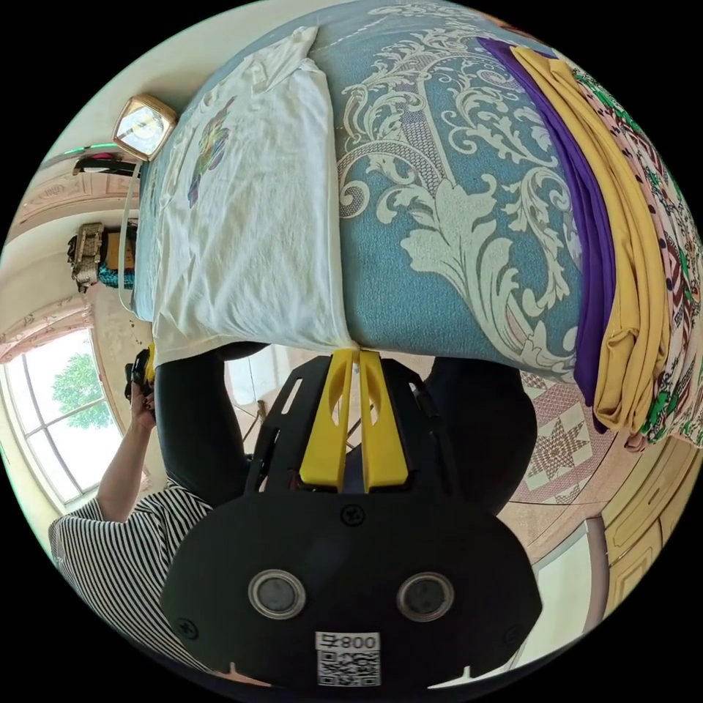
> Which is at a greater distance from the camera, pixel (272,363) or pixel (509,206)?
Pixel (272,363).
> Give the depth of pixel (348,234) relative to the camera.
17.3 centimeters.
> What's the distance to pixel (198,415) from the camera position?
41.3 centimeters.
> Determine whether pixel (373,250) is located at a distance greater than 8 centimeters from the camera.
Yes.
> What depth would a depth sensor at the camera report for pixel (431,340)?
17.2 centimeters.
